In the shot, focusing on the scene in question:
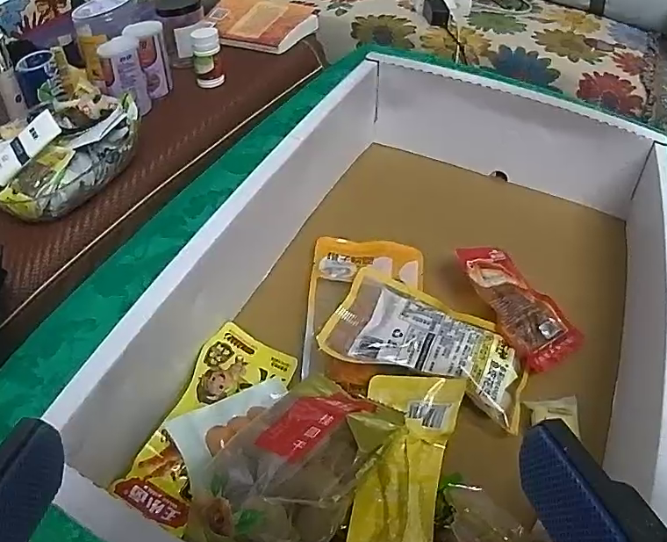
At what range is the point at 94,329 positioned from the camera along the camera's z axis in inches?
15.92

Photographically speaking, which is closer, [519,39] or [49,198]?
[49,198]

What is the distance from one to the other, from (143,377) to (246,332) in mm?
109

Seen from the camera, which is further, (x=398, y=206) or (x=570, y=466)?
(x=398, y=206)

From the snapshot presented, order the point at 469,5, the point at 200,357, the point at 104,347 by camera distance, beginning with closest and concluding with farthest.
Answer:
the point at 104,347, the point at 200,357, the point at 469,5

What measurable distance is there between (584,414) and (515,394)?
0.191ft

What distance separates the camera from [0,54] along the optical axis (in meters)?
0.665

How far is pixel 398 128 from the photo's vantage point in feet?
1.810

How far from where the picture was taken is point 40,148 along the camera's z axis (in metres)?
0.576

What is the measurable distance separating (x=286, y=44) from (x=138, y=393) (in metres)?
0.766

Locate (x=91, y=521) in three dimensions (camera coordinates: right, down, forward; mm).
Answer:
(-106, 113, 206)

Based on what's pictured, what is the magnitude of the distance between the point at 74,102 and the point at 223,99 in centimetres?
23.8

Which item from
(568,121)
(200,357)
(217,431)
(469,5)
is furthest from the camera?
(469,5)

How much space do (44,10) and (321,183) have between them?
984 mm

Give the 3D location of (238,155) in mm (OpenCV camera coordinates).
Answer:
(-101, -124, 565)

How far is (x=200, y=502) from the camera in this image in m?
0.261

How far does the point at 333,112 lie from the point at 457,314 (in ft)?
0.654

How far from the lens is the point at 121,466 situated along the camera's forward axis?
310 mm

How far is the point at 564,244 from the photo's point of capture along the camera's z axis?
0.472m

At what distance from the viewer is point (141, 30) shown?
0.723 meters

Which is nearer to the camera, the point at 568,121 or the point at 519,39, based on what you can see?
the point at 568,121

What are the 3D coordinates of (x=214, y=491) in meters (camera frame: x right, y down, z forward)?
(-0.060, 0.114, 0.258)

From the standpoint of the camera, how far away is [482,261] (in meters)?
0.425
